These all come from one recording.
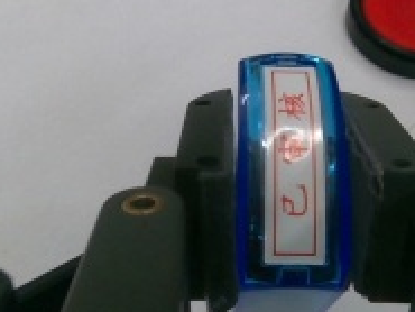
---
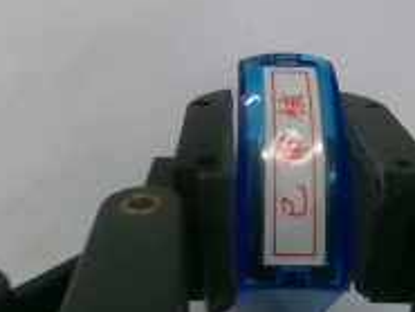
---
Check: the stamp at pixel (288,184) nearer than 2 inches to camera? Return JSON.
{"answer": false}
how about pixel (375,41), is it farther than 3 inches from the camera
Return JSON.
{"answer": true}
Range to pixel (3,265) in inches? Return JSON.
{"answer_in": 5.6}
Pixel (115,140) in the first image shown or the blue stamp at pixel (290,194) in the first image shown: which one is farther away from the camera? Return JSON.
{"answer": "pixel (115,140) in the first image shown"}
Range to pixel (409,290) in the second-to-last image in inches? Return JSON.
{"answer_in": 3.5}
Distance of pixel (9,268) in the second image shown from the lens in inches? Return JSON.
{"answer_in": 5.6}
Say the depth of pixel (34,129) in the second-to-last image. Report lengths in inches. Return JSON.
{"answer_in": 8.7}
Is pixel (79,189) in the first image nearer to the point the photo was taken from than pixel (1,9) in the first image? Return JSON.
{"answer": true}
